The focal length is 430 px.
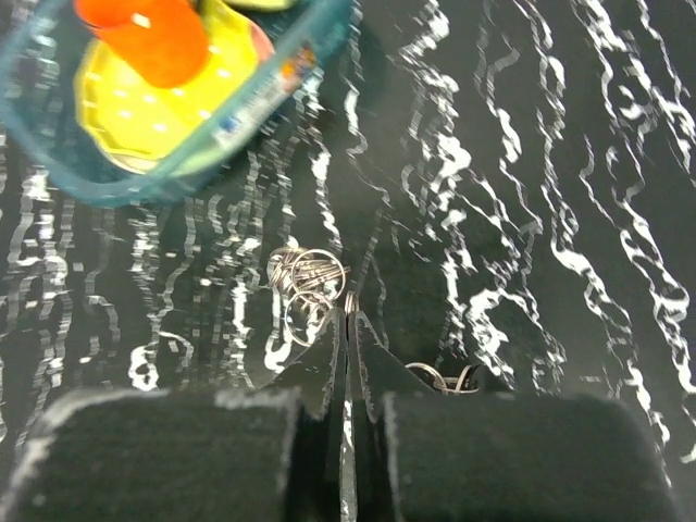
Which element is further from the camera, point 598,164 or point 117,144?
point 117,144

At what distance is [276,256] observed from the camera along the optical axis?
15.56 inches

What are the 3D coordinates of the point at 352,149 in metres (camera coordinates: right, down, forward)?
(0.001, -0.112, 0.413)

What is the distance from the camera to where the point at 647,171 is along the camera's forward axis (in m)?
0.361

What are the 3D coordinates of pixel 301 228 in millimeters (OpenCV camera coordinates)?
(-47, -34, 398)

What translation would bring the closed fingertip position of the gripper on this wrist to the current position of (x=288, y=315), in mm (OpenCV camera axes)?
(-54, 25, 229)

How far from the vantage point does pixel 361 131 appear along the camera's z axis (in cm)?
41.6

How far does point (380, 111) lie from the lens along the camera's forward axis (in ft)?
1.376

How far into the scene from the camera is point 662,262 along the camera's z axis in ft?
1.114

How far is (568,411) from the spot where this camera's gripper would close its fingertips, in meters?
0.118

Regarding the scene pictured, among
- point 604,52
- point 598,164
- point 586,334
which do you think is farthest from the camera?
point 604,52

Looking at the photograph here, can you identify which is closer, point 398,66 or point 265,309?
point 265,309

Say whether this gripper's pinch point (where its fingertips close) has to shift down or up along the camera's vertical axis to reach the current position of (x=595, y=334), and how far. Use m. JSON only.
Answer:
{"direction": "down", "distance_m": 0.035}

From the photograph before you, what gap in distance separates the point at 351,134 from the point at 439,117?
0.086 meters

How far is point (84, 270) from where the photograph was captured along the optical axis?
425 mm

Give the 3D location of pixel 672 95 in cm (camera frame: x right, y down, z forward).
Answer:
(28.6, -15.2, 37.6)

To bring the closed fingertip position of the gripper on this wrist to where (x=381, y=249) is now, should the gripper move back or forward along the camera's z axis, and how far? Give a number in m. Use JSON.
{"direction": "forward", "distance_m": 0.231}

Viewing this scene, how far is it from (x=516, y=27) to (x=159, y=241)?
41.4cm

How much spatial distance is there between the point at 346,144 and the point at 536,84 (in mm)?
189

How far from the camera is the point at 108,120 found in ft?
1.448

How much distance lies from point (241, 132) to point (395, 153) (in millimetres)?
145

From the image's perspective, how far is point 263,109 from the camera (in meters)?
0.398

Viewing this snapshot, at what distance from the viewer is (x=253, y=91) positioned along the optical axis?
1.157 feet

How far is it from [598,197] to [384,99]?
0.217m

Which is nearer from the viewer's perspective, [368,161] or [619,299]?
[619,299]

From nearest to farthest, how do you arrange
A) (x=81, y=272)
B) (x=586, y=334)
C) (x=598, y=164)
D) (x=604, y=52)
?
(x=586, y=334) < (x=598, y=164) < (x=604, y=52) < (x=81, y=272)

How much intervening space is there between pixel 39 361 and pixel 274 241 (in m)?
0.256
